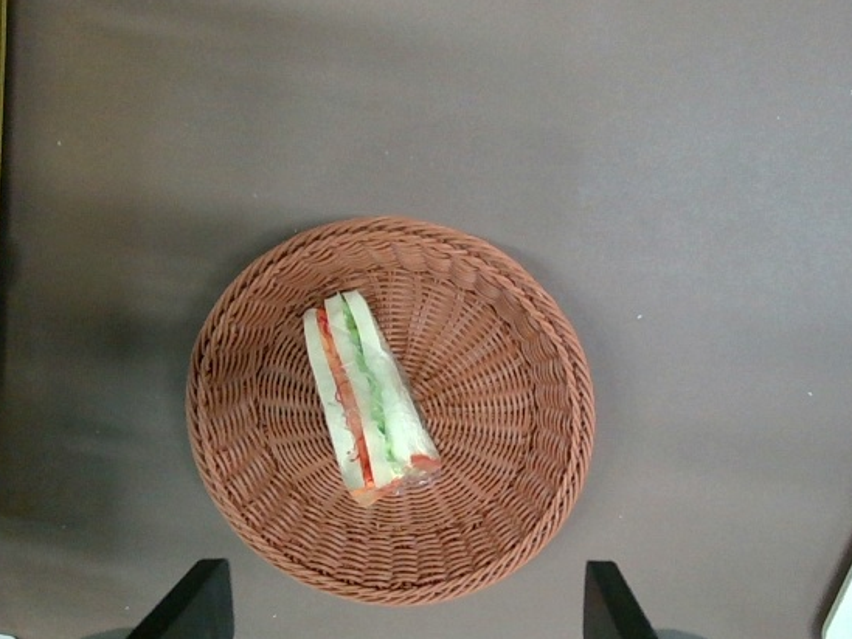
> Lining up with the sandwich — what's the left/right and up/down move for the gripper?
Move 1.8 inches left and 0.0 inches up to align with the sandwich.
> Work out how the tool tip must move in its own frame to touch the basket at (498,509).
Measured from the fingertips in the end effector's frame, the basket at (498,509) lies 1.8 inches right, 4.0 inches down and 11.8 inches forward.
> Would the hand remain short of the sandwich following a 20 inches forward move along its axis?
no
